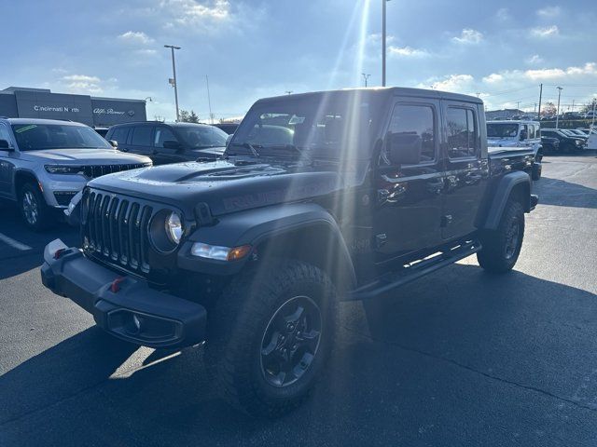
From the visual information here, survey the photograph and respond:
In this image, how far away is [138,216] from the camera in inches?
110

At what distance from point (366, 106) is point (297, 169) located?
81 centimetres

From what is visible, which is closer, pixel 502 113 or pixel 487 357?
pixel 487 357

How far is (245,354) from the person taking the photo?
248cm

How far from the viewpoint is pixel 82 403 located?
2.90 meters

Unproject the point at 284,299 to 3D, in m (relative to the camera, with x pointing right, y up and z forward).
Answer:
(-0.08, -0.44, 2.66)

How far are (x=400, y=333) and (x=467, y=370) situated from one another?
0.70 meters

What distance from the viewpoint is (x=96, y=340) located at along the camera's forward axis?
3738mm

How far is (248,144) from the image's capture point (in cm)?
431

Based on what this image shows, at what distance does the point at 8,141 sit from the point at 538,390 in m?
8.27

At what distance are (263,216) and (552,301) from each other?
349cm

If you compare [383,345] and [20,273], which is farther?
[20,273]

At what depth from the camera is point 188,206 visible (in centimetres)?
257

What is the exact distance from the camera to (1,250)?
20.6ft

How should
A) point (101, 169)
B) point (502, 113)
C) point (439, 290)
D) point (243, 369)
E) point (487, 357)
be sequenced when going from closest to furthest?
point (243, 369), point (487, 357), point (439, 290), point (101, 169), point (502, 113)

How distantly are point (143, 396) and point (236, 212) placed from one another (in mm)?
1383

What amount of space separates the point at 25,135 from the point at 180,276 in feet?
21.8

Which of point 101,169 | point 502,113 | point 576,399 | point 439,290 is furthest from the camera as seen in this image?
point 502,113

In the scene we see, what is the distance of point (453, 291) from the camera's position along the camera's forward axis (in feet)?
16.3

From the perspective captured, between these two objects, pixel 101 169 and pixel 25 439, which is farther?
pixel 101 169

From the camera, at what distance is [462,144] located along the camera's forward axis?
4539mm

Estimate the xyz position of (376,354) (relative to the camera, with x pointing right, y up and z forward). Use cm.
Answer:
(60, -101, 357)

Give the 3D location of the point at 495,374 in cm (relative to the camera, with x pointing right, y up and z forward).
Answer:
(141, -108, 329)
